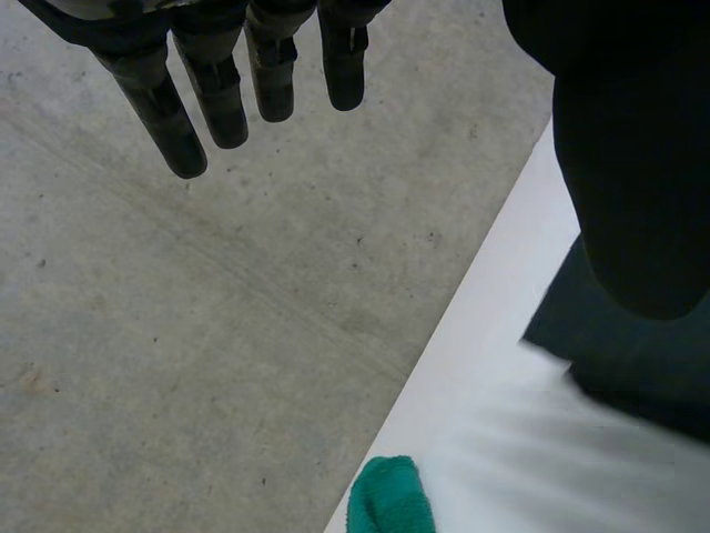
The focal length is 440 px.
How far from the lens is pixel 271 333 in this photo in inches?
23.52

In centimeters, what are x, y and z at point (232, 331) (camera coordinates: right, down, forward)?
(-16.7, 8.2, 58.7)

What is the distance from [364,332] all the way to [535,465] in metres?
0.37

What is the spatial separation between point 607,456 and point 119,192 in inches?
24.31

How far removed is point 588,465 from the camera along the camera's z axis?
9.45 inches

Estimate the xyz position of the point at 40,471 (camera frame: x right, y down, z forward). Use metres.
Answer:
(-0.368, 0.235, 0.504)

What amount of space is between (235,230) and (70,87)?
30.6 cm

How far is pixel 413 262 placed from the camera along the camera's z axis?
26.27 inches

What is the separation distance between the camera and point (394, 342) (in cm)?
63.4

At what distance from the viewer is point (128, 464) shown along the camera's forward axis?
0.53m

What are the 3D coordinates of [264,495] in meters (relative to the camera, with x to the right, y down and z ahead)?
(-0.117, 0.288, 0.552)

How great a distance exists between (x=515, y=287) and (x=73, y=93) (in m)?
0.64

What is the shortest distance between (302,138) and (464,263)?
0.32 meters

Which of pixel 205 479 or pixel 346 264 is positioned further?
pixel 346 264

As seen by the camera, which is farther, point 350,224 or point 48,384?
point 350,224

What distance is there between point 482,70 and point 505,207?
0.27 metres

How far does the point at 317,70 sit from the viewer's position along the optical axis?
699mm

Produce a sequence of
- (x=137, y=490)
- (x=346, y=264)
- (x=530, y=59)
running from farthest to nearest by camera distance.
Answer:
1. (x=530, y=59)
2. (x=346, y=264)
3. (x=137, y=490)

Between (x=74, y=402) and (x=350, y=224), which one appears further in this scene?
(x=350, y=224)

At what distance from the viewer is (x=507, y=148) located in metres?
0.75

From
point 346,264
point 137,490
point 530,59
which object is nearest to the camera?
point 137,490

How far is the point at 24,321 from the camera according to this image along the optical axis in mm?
532

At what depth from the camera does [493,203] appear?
28.44 inches
